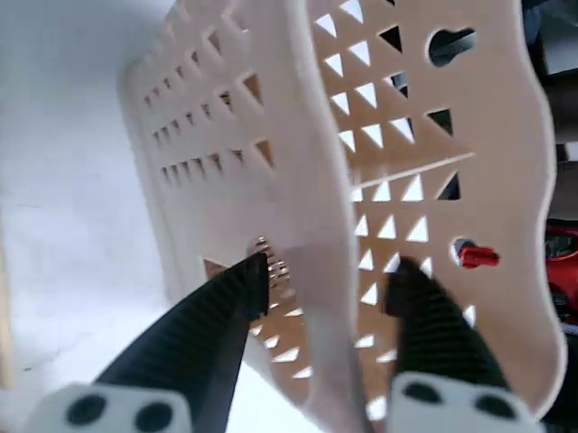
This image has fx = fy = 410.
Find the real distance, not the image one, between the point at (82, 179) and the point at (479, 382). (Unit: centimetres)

18.6 centimeters

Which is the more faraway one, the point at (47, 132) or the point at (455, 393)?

the point at (47, 132)

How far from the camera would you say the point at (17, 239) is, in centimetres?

18.3 centimeters

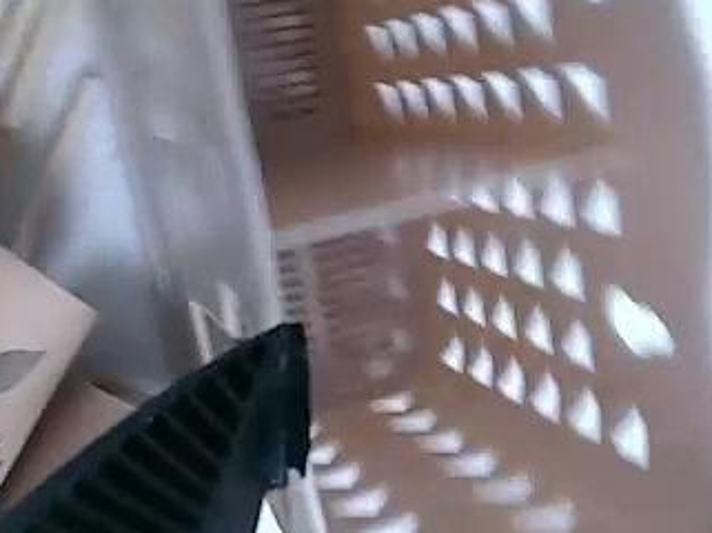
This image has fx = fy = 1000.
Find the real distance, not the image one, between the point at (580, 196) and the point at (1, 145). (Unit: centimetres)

15.2 centimeters

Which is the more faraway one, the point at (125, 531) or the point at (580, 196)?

the point at (580, 196)

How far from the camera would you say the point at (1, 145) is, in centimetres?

26.9 centimeters

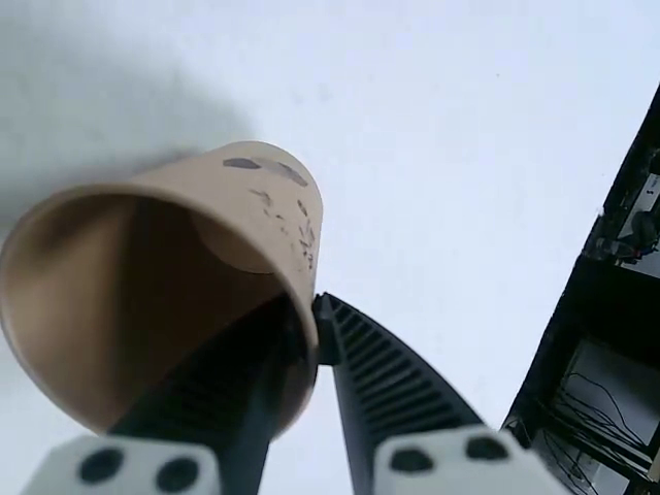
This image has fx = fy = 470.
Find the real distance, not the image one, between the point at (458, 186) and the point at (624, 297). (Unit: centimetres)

173.2 centimeters

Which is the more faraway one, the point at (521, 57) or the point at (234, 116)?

the point at (521, 57)

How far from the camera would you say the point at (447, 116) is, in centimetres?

25.6 centimeters

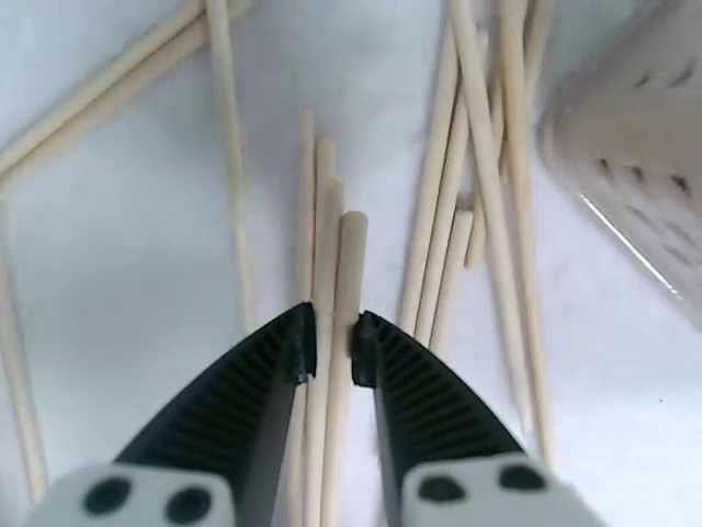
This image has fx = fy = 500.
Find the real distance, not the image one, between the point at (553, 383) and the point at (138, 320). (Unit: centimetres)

15.0 centimeters

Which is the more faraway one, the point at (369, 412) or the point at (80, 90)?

the point at (369, 412)

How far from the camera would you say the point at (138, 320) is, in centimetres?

17.7 centimeters

